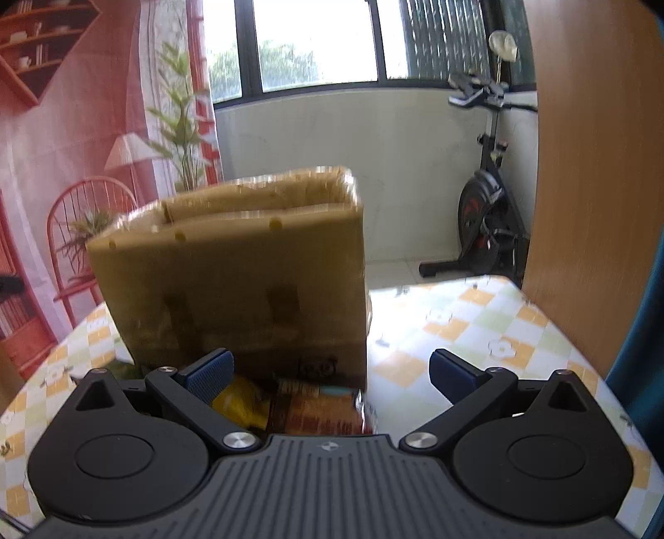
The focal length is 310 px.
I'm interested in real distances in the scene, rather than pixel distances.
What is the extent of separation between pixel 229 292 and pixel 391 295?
1.072ft

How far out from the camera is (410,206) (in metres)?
1.647

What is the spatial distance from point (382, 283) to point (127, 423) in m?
1.581

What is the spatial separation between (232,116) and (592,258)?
1.681 m

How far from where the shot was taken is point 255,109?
144.7 centimetres

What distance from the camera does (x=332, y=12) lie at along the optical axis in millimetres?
1291

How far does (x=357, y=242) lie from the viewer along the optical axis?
254mm

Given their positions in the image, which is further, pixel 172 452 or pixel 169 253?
pixel 169 253

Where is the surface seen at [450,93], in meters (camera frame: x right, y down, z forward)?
(0.647, -0.970, 1.362)

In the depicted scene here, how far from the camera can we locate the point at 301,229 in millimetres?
244

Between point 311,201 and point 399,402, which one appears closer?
point 399,402

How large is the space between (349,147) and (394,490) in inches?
64.59

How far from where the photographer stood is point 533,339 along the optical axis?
0.370 meters

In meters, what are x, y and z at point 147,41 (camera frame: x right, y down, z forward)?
(-0.760, -0.973, 0.835)

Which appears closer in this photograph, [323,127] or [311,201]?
[311,201]

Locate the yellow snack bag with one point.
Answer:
(243,402)

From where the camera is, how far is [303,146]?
152.5 centimetres

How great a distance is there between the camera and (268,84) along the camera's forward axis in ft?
4.925
